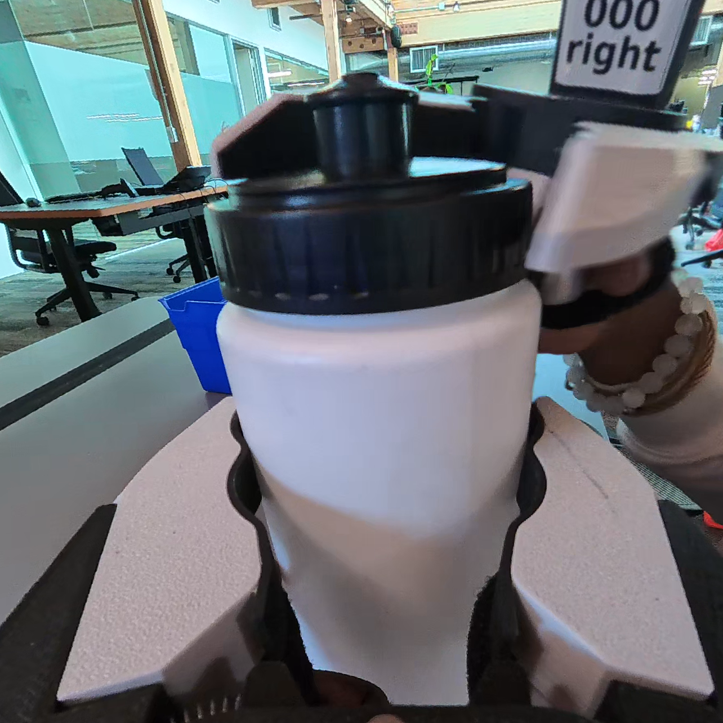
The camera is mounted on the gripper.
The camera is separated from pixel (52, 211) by 222.8 cm.
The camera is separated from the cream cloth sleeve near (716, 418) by 25.4 cm.
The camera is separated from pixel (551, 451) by 9.5 cm.
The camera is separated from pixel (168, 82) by 439.3 cm.
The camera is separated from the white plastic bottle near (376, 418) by 7.9 cm.
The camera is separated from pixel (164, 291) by 395.7 cm.
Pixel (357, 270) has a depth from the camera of 7.3 cm.
